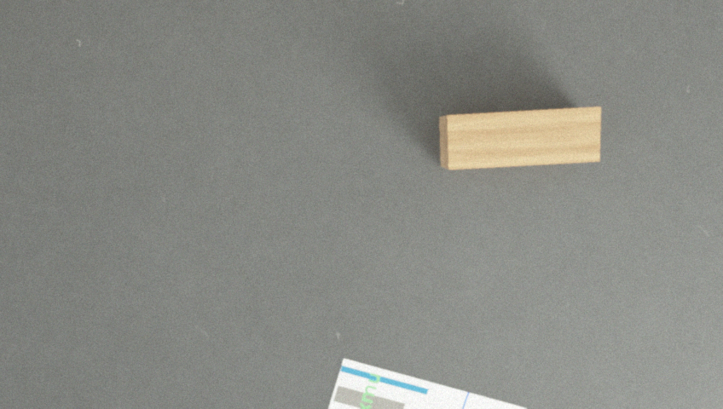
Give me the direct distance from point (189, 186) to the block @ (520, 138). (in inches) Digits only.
8.0
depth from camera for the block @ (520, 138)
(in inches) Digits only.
10.3
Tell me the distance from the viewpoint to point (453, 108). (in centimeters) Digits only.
28.5
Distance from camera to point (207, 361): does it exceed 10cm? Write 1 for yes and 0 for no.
1
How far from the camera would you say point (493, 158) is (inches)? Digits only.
10.3
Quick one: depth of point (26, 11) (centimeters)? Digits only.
27.6
